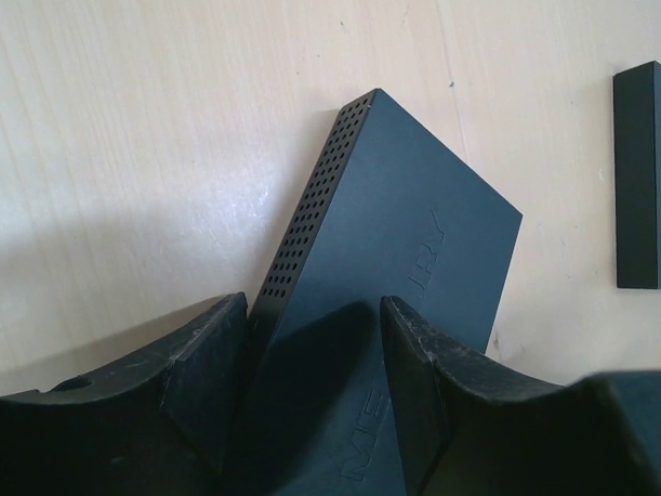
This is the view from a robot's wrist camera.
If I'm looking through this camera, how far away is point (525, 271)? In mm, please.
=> Estimated at 241 mm.
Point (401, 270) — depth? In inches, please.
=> 6.2 in or so.
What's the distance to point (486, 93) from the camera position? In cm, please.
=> About 22.9 cm from the camera.
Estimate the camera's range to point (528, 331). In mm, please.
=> The camera is 240 mm from point (528, 331).
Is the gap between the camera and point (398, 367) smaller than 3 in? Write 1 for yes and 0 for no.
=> 0
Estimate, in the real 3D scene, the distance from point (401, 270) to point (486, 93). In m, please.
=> About 0.130 m apart.
